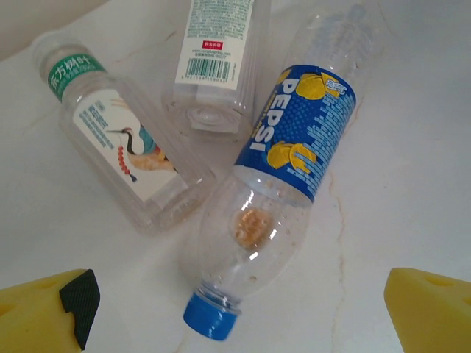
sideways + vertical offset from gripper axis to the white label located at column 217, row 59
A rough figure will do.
left: 13 mm; up: 60 mm
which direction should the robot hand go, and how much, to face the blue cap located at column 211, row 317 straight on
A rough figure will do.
left: 15 mm; down: 66 mm
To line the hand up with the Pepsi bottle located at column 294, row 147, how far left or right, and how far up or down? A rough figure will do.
right: 32 mm; up: 15 mm
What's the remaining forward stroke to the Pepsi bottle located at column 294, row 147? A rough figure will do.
88 mm
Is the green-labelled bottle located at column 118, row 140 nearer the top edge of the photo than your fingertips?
yes
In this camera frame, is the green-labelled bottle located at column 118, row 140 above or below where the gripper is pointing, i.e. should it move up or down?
up
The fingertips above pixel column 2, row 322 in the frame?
yes
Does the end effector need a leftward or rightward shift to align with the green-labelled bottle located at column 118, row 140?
left
